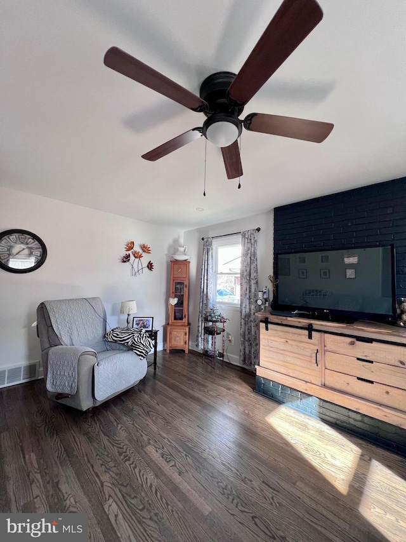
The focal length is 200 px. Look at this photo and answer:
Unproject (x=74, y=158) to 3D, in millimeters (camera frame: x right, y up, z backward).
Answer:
(-1161, 1015, -1848)

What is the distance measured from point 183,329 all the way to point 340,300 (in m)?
2.60

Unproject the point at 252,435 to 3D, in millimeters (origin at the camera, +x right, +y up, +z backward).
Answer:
(435, -1435, -1786)

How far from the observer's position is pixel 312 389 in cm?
213

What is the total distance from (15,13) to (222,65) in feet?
2.97

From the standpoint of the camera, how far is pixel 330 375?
204cm

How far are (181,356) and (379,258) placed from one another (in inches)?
125

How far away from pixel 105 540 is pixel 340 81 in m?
2.69

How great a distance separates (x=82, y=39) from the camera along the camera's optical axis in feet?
3.12

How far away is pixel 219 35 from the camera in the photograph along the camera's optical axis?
3.01 feet

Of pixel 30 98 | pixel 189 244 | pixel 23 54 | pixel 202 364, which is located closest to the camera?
pixel 23 54

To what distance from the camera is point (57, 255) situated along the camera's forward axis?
2891 millimetres

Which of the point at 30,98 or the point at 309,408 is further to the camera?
the point at 309,408

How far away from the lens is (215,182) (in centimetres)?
224

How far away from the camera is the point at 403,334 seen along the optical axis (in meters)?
1.66

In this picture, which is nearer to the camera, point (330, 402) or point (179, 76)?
point (179, 76)

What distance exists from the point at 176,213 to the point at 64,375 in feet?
8.30

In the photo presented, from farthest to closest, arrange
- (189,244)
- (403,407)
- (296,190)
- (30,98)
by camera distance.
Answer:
(189,244)
(296,190)
(403,407)
(30,98)

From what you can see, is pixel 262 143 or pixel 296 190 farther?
pixel 296 190

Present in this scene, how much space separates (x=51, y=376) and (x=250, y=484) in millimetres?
1923

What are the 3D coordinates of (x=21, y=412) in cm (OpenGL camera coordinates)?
(-177, -138, -200)

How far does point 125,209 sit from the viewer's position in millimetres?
3174

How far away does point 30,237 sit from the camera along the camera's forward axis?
8.76 ft
